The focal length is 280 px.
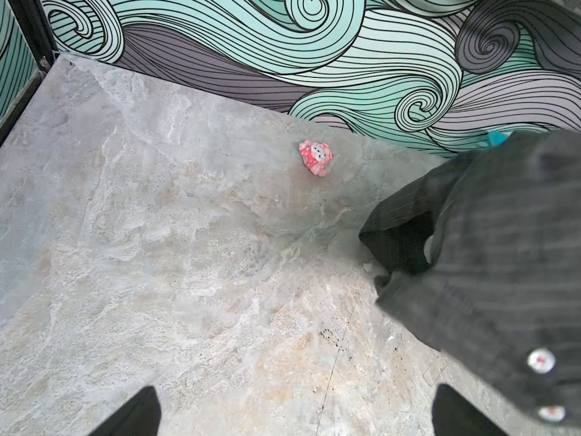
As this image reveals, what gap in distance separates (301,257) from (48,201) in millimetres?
353

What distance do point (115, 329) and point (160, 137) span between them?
294mm

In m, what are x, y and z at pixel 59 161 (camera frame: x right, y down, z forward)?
(-0.328, -0.074, 0.413)

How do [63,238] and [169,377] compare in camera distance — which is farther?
[63,238]

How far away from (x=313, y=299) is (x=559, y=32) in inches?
24.79

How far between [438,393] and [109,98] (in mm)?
590

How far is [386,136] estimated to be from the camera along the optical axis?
69.1 centimetres

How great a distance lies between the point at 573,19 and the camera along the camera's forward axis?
1.640 ft

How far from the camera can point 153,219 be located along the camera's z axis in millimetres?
411

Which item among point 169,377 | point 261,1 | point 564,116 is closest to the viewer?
point 169,377

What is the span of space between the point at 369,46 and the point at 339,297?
0.430 metres

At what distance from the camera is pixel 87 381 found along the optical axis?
300 mm

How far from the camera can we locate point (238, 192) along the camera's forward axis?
1.564 feet

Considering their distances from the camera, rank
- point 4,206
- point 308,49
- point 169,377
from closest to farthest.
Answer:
point 169,377 → point 4,206 → point 308,49

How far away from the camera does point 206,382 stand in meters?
0.329

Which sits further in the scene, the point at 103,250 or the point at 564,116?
the point at 564,116

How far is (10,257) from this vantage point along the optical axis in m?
0.337

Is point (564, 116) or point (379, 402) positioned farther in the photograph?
point (564, 116)

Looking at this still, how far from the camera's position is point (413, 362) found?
41.7cm

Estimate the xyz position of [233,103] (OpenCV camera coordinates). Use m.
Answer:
(-0.113, -0.212, 0.578)

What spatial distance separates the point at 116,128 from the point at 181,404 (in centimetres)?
39.9

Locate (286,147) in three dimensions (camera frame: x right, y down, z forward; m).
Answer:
(-0.008, -0.127, 0.563)

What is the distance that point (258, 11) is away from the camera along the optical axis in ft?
1.619
